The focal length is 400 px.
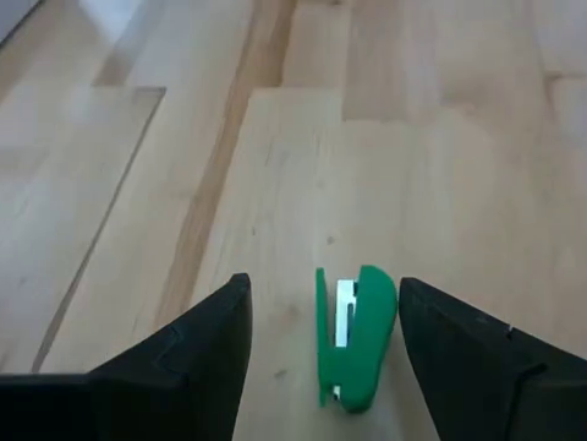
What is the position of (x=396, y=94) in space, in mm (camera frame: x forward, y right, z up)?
(202, 53, 64)

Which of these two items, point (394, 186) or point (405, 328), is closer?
point (405, 328)

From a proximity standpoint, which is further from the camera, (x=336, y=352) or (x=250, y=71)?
(x=250, y=71)

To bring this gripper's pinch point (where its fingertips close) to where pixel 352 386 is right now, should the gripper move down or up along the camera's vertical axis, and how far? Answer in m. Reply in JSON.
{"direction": "down", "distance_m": 0.029}

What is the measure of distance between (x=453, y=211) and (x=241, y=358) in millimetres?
113

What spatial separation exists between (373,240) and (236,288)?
7.9cm

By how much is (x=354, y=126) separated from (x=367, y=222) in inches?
2.13

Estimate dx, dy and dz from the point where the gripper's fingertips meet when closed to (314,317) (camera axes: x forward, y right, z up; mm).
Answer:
(35, -2, -15)

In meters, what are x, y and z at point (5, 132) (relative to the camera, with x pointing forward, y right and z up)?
(0.211, -0.155, 0.047)

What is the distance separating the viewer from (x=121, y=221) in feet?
0.577

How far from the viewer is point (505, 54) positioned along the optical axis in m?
0.212

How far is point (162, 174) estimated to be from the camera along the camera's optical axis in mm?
187

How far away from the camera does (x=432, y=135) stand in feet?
0.613

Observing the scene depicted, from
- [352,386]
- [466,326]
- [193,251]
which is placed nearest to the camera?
[466,326]

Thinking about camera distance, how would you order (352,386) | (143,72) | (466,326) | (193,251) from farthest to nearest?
(143,72)
(193,251)
(352,386)
(466,326)

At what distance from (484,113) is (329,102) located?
0.248 feet

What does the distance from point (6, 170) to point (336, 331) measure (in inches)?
7.23

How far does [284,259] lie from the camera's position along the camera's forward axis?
0.159 meters

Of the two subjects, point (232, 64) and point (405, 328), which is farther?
point (232, 64)

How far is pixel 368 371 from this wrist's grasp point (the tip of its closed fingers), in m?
0.030

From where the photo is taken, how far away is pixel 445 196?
0.554 feet

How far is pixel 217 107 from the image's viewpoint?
0.207 metres

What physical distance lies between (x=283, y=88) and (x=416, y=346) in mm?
158

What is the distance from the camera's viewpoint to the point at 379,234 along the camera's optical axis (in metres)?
0.162

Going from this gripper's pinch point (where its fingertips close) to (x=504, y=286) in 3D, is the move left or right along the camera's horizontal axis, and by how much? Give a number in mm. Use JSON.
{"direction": "right", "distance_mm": 69}

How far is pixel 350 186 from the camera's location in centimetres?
17.6

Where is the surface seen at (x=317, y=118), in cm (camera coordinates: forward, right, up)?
(19.8, 1.2, 5.1)
